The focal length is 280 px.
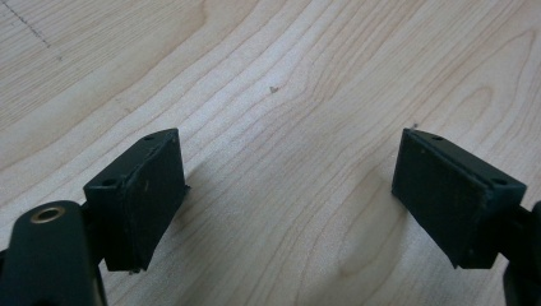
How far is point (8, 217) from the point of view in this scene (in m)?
0.11

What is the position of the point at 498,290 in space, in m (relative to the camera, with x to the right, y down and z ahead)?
(0.082, 0.050, 0.100)

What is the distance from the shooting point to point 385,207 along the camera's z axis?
0.372ft

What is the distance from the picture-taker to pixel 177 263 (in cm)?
10.6

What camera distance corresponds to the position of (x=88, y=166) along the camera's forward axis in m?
0.12

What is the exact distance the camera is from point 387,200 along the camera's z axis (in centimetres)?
11.4

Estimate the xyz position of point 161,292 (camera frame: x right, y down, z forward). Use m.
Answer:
(-0.041, 0.052, 0.103)

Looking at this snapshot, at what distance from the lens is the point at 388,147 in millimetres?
122

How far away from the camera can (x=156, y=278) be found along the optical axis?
0.10 m

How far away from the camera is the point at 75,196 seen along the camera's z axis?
115 millimetres

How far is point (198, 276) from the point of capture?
0.10 m

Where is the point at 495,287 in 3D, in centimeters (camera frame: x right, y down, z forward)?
(8.0, 4.8, 9.7)
